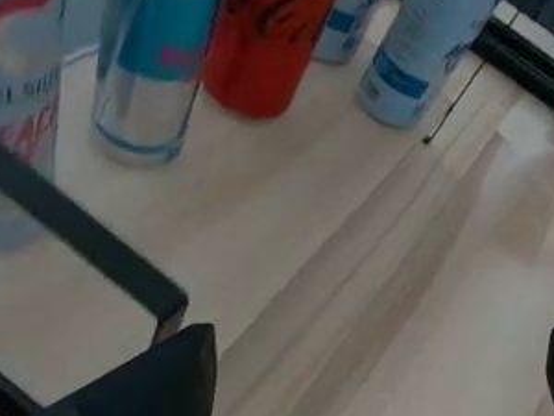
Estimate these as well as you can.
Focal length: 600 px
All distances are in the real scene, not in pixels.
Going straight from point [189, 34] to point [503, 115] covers 0.436 m.
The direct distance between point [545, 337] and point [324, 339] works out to 0.187 m.
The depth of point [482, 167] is 0.552 m.
